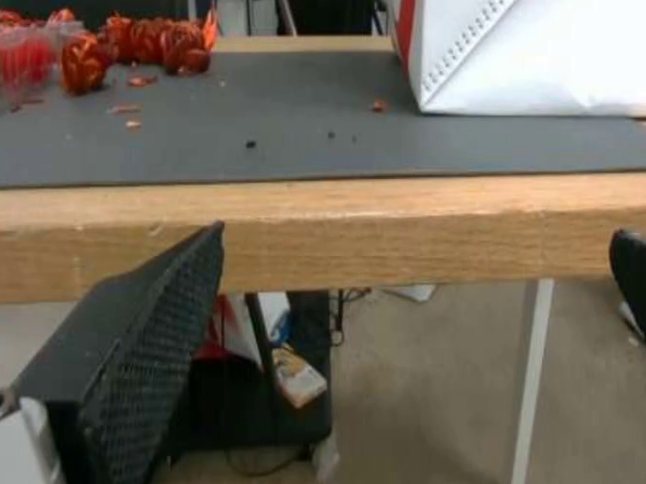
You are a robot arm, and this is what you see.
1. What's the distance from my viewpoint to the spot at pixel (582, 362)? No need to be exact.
1.35 meters
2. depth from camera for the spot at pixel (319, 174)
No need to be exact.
0.19 meters
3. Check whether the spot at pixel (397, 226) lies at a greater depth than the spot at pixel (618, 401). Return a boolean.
False
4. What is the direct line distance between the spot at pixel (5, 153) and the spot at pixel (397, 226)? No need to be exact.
0.19 meters
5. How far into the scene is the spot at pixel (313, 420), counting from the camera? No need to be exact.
1.16 meters
